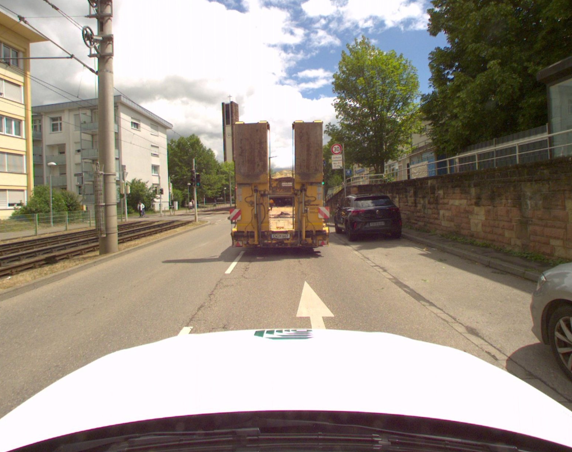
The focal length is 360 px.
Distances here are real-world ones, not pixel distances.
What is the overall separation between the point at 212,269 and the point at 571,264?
237 inches

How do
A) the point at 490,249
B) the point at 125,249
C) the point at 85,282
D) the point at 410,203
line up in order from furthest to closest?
the point at 410,203, the point at 125,249, the point at 490,249, the point at 85,282

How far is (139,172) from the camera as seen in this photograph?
45.1m

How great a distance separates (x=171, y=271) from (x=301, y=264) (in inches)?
112

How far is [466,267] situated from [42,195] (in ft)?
85.2

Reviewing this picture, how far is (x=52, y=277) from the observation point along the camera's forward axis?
22.4 feet

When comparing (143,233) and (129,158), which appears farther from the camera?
(129,158)

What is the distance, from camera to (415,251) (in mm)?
9312

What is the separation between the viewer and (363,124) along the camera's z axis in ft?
74.8

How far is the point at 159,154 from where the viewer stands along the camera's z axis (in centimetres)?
4948

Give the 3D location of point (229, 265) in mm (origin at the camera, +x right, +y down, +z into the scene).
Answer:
(-1319, 875, 8308)

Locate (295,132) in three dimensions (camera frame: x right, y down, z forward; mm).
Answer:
(235, -2340, 8859)

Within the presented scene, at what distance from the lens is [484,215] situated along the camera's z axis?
8657 mm

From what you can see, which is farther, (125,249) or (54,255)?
(54,255)

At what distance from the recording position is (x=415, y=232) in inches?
484

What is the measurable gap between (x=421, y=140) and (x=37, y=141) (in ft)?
150

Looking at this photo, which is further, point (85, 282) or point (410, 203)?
point (410, 203)

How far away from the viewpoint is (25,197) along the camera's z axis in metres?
26.6

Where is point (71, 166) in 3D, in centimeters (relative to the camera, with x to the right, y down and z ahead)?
(-2679, -729, 4343)

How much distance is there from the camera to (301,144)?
29.2 ft

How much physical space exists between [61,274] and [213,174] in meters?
57.8

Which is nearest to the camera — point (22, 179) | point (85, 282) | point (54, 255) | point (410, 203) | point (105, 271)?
point (85, 282)

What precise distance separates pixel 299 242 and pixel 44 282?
5.44m
